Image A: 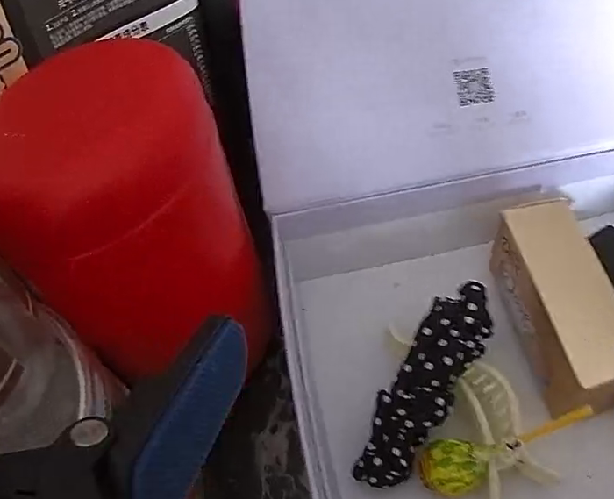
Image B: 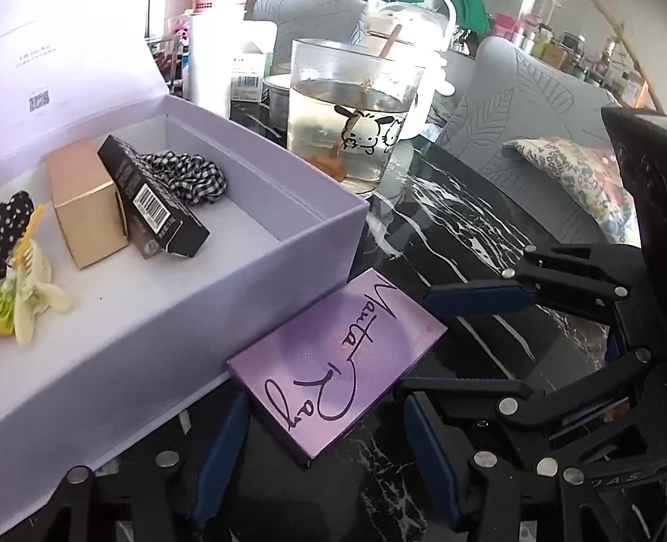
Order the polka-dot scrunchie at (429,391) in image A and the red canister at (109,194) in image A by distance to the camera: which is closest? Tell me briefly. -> The red canister.
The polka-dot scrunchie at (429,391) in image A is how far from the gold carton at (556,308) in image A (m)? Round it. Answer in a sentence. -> I'd say 0.06 metres.
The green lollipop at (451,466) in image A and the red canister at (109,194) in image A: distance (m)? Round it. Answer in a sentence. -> It's about 0.16 metres.
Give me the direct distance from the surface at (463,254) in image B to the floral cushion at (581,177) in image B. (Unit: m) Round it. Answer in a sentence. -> It's about 0.27 metres.
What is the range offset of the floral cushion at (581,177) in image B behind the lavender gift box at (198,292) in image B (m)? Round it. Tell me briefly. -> Close to 0.23 metres.
